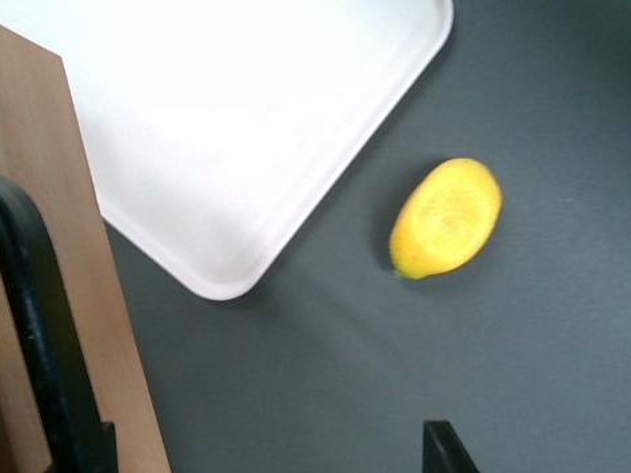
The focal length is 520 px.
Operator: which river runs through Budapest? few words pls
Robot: The Danube
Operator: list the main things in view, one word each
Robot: tray, lemon, handle, panel
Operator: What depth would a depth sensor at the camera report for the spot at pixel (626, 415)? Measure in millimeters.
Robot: Approx. 357 mm
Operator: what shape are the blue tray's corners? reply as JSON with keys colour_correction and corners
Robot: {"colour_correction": "the tray is white, not blue", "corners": "rounded"}
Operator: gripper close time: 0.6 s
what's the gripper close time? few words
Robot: 0.6 s
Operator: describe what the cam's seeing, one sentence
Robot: A white tray with rounded corners and a yellow lemon-like object sit on a dark grey surface, with a wooden panel and a black bar handle at the left.
